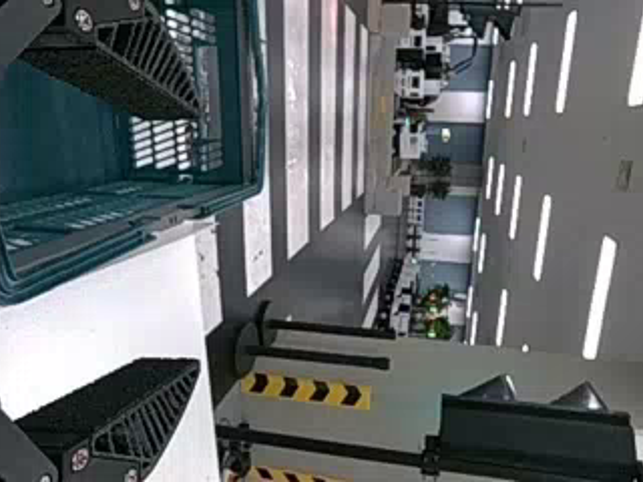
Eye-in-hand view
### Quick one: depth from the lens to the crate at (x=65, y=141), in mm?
421 mm.

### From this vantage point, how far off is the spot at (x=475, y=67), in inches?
403.8 in.

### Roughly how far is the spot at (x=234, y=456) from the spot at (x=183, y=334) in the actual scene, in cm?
225.0 cm.

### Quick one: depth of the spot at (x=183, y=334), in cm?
63.2 cm.

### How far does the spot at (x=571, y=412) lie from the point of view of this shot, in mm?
1589 mm.

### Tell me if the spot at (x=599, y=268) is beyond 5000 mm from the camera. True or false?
False.

